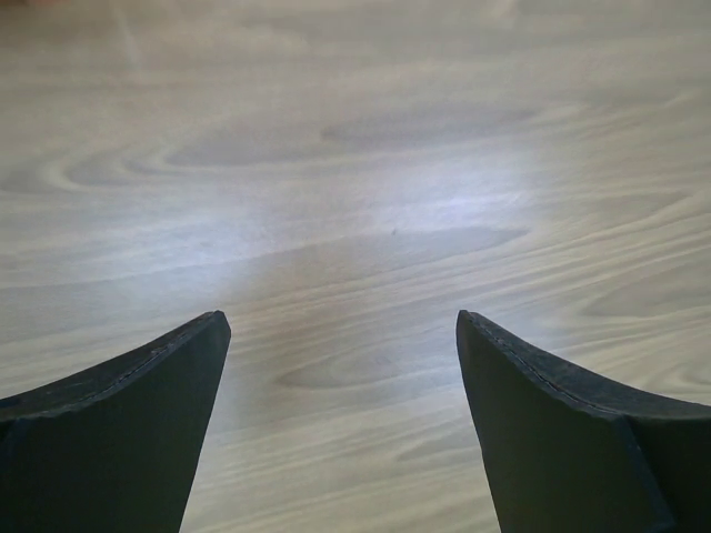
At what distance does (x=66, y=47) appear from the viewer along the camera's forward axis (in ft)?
0.81

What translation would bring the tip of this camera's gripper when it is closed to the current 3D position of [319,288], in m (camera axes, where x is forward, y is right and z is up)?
(0.124, -0.019, 0.007)

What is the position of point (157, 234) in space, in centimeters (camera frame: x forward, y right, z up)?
(25.7, -12.0, 2.3)

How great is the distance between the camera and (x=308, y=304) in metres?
0.27

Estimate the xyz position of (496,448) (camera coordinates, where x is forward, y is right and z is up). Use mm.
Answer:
(113, 36, -46)

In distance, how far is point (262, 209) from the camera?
0.876ft

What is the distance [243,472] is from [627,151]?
0.34 metres

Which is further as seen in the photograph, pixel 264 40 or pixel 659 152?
pixel 659 152

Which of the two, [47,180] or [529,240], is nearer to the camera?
[47,180]

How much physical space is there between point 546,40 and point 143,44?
260 mm

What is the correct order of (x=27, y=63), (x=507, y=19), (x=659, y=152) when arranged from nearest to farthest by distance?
(x=27, y=63) → (x=507, y=19) → (x=659, y=152)

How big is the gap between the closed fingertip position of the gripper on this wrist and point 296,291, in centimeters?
12.6

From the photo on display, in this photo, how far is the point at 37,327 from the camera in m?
0.25

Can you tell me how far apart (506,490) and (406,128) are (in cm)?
22.9

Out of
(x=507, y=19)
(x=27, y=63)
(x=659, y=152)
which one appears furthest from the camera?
(x=659, y=152)

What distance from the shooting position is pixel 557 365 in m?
0.09

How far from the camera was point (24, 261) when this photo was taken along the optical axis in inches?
9.66

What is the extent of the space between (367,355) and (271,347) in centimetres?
6.1

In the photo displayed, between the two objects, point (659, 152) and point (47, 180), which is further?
point (659, 152)

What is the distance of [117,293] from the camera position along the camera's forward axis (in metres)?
0.25

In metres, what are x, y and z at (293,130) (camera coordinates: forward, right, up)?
(0.269, -0.040, 0.088)

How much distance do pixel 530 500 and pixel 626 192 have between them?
288mm

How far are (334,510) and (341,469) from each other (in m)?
0.03

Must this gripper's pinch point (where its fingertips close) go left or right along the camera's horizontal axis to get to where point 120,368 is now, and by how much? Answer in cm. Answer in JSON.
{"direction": "left", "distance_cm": 4.7}

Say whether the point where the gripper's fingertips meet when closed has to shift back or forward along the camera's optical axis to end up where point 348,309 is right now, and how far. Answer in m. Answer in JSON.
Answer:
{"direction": "forward", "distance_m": 0.128}

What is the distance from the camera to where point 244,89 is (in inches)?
10.38

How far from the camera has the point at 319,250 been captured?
0.897 feet
